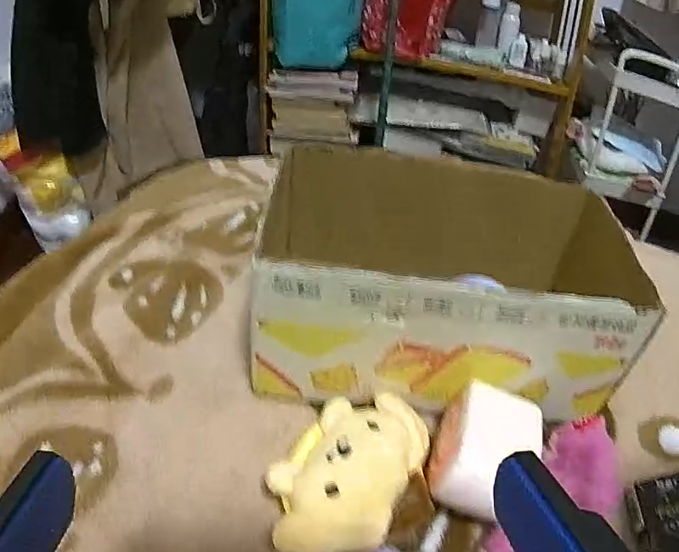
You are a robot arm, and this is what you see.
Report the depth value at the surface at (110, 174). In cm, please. 107.7 cm
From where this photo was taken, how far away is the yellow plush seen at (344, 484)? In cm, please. 24.6 cm
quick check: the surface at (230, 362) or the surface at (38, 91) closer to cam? the surface at (230, 362)
